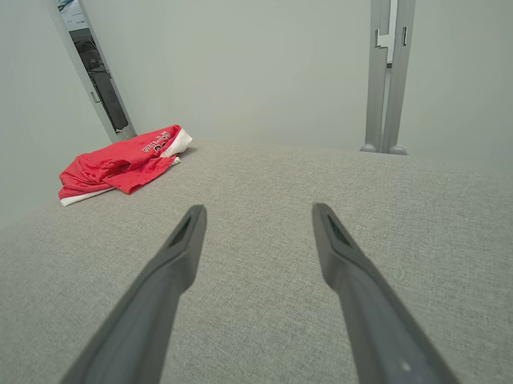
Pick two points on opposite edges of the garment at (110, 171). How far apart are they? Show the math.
Real size ≈ 21.6 cm
Opposite edges: (61, 187), (187, 147)
Apparent size = √((187 - 61)² + (187 - 147)²) = 132 px
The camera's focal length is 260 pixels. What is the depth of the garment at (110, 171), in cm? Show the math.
Depth = focal length × real size / apparent size = 260 × 21.6 / 132 = 42.5 cm
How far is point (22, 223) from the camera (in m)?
0.412
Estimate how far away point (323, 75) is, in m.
0.651
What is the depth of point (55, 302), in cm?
25.7
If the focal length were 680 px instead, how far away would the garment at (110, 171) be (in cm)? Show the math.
Depth = focal length × real size / apparent size = 680 × 21.6 / 132 = 111.3 cm
